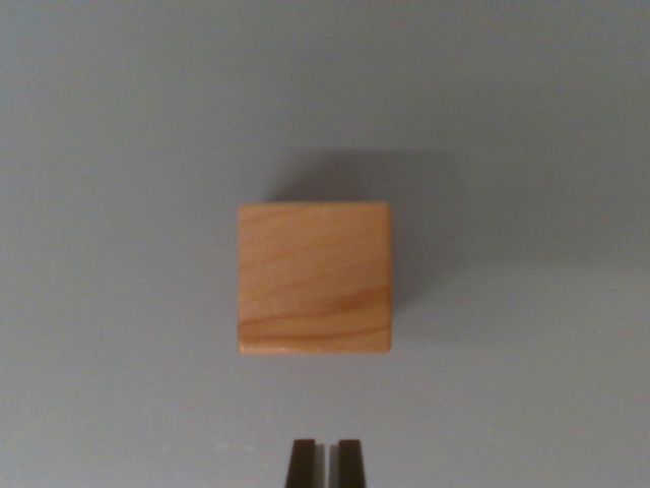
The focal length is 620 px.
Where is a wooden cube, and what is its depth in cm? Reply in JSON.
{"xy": [315, 278], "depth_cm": 17.7}
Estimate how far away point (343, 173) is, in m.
0.219
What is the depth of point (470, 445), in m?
0.221
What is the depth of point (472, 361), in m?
0.220
